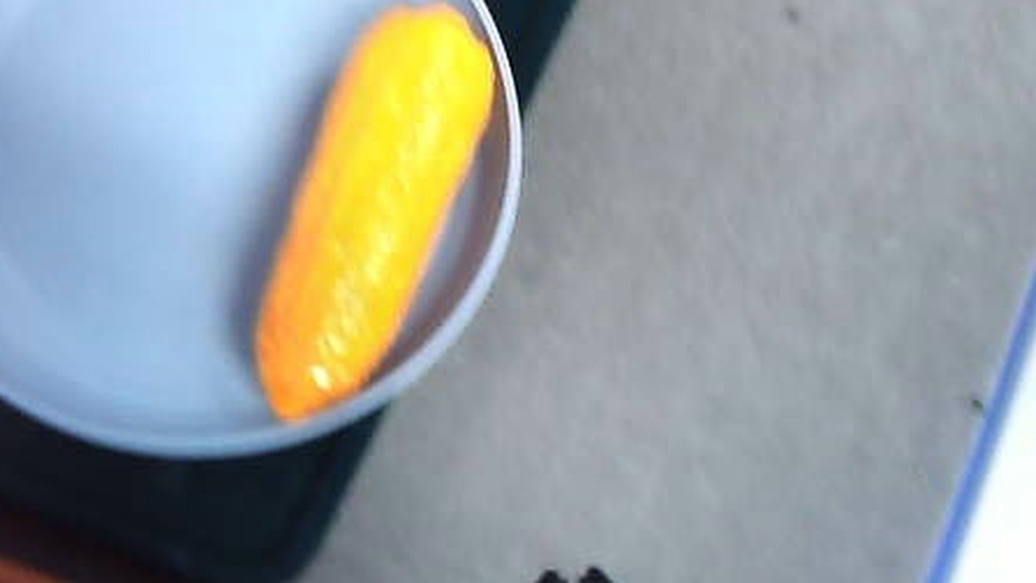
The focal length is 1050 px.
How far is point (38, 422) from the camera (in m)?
0.343
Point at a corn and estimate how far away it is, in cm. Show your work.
Position in the image: (375, 204)
Endpoints: (283, 417), (451, 8)
Span in the image = √((451 - 283)² + (417 - 8)²) = 442 px
Real span ≈ 14.6 cm
Distance = focal length × real span / span in the image = 1050 × 14.6 / 442 = 34.7 cm
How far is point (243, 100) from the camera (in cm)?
37.0
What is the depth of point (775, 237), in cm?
40.1
